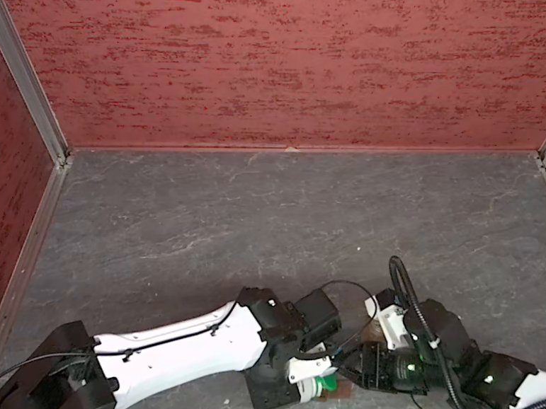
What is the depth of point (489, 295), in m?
0.997
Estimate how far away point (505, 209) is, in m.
1.131
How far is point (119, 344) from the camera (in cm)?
47.7
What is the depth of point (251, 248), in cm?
106.9
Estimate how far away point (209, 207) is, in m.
1.137
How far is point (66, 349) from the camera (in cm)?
45.6
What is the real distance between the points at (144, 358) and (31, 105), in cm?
87.7
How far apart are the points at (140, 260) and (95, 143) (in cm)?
38.9
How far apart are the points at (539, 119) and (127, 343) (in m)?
1.083
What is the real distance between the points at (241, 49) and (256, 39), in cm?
3.8
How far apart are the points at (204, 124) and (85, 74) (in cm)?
28.1
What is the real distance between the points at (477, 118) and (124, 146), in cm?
85.5
